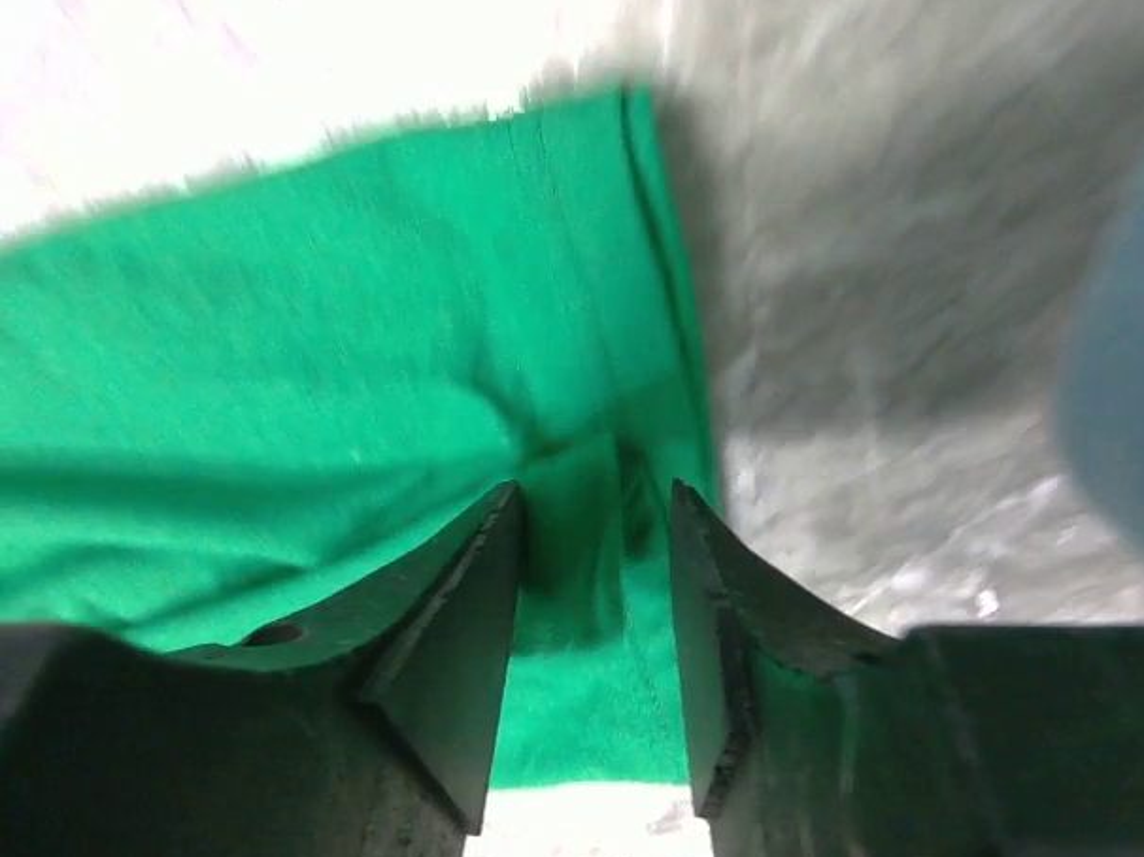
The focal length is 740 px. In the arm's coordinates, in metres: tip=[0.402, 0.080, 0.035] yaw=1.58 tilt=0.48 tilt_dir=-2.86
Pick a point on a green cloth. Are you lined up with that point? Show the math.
Green cloth: at (270, 372)
Going straight down, the gripper lands at: (606, 465)
Offset right in the picture ≈ -0.077 m
Offset up in the picture ≈ 0.018 m
Picture right, in the arm's axes = (cos(yaw), sin(yaw)) = (cos(1.58), sin(1.58)) = (-0.009, 1.000)
Picture up, in the arm's axes = (-sin(yaw), cos(yaw)) = (-1.000, -0.009)
Move = offset right × picture right + offset up × picture up = -0.077 × (-0.009, 1.000) + 0.018 × (-1.000, -0.009) = (-0.017, -0.077) m
Goal = tip + move = (0.402, 0.080) + (-0.017, -0.077) = (0.385, 0.003) m
Length of the move = √((-0.017)² + (-0.077)²) = 0.079 m
Lined up (within 0.02 m)? 0.079 ≥ 0.02, so no
